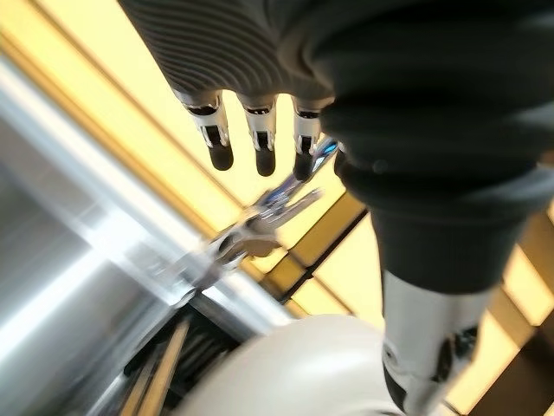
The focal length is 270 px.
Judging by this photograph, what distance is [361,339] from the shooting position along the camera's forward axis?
0.268 metres

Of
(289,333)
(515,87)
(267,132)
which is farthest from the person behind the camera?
(289,333)

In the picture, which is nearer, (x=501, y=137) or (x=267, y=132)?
(x=501, y=137)

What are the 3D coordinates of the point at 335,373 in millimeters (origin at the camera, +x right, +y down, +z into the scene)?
(44, 125, 227)

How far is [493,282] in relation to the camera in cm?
6.1

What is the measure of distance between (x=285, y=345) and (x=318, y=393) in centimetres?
4.7

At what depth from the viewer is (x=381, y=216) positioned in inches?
2.46

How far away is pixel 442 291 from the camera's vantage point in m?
0.063

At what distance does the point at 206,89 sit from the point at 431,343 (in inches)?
4.13

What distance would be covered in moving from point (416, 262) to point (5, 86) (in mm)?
618

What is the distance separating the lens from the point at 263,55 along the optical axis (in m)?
0.072

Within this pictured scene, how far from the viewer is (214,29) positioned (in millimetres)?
67

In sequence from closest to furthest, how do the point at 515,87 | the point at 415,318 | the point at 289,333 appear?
the point at 515,87, the point at 415,318, the point at 289,333

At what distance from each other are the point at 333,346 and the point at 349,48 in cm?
25.0

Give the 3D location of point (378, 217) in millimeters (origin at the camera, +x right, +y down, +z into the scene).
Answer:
(22, -2, 63)

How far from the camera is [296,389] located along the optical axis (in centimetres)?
20.9

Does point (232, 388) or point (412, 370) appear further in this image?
point (232, 388)

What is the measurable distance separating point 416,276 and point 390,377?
0.045 meters

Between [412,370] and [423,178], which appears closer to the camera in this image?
[423,178]

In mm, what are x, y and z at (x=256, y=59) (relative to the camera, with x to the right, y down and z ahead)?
(-7, -46, 75)

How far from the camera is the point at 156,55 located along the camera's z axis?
82 mm

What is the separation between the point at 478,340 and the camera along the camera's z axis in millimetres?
72
